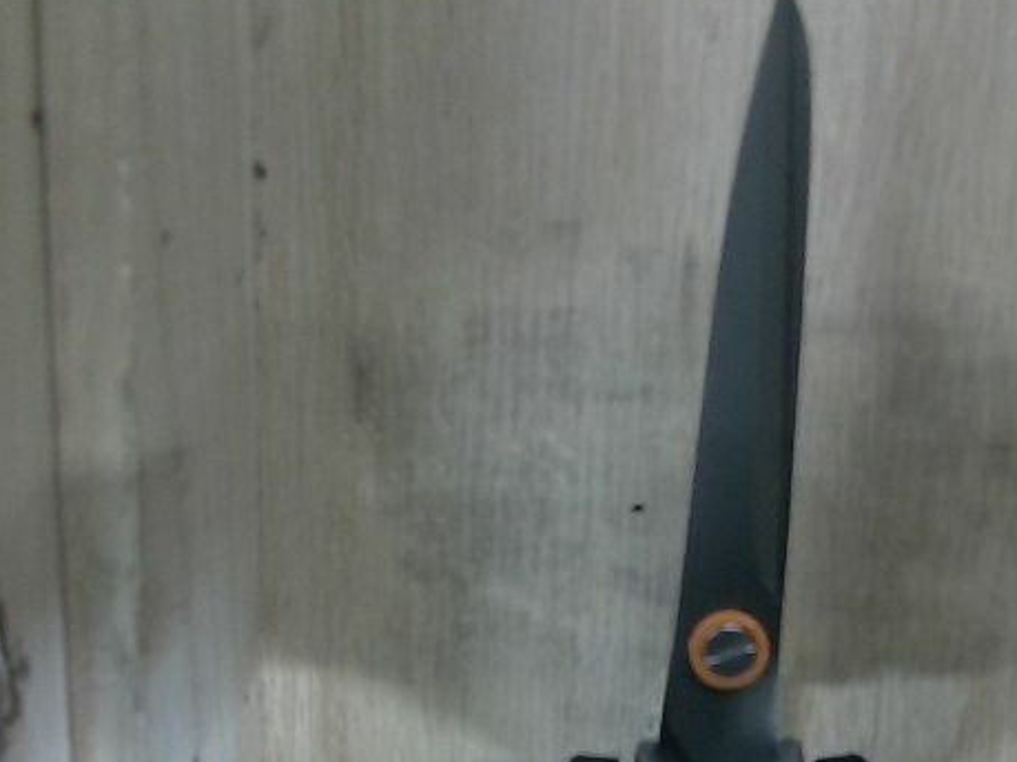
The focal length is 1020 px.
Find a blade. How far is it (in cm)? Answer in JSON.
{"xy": [716, 732], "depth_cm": 13.8}
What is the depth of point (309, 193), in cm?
15.2
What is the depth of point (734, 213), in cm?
13.9
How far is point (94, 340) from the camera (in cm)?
11.9
